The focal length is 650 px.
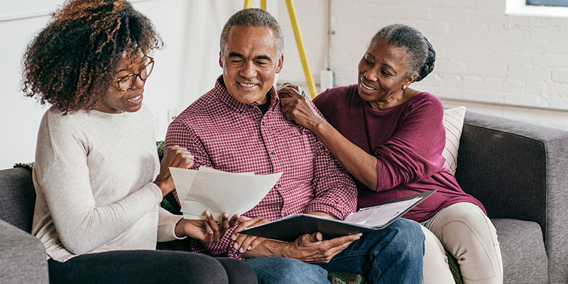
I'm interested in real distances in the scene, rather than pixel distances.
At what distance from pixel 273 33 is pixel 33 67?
29.5 inches

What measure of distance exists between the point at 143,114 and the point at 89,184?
0.99 feet

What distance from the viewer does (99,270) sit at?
149 cm

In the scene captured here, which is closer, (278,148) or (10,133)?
(278,148)

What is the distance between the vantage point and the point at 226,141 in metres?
1.98

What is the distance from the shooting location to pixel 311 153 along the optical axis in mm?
2137

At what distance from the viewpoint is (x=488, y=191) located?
8.02ft

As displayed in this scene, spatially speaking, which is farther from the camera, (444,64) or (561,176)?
(444,64)

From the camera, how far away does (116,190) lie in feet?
5.43

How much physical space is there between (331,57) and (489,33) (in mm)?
1075

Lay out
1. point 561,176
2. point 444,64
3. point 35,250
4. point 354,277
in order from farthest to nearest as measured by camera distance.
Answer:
point 444,64
point 561,176
point 354,277
point 35,250

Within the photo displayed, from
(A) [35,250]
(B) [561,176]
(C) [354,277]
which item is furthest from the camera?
(B) [561,176]

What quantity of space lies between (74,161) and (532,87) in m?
3.16

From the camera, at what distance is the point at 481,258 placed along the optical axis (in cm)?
203

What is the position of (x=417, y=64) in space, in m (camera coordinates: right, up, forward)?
(0.46, 0.27, 2.24)

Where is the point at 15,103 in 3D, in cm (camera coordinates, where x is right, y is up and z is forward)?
(-108, 15, 260)

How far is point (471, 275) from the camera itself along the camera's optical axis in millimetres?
2039

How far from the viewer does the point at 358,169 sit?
2092mm

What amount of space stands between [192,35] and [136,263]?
2489mm

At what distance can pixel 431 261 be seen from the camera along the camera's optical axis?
199cm

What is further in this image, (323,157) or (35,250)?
(323,157)

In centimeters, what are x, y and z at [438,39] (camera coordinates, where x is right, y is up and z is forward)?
(99, 66, 416)

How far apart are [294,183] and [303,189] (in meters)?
0.05
